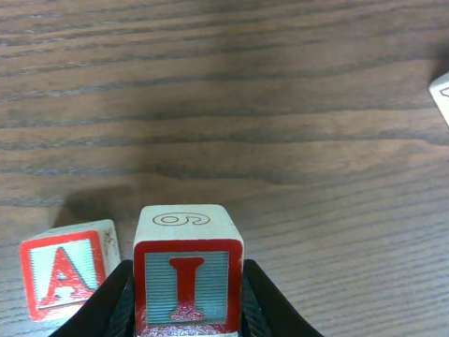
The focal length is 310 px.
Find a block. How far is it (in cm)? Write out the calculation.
Pixel: (188, 242)
Edges: (134, 270), (241, 270)
Size in pixels = 241 − 134 = 107 px
True size ≈ 2.9 cm
Distance = focal length × true size / size in pixels = 310 × 2.9 / 107 = 8.4 cm
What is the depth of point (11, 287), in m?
0.138
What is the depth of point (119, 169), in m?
0.143
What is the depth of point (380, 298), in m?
0.148
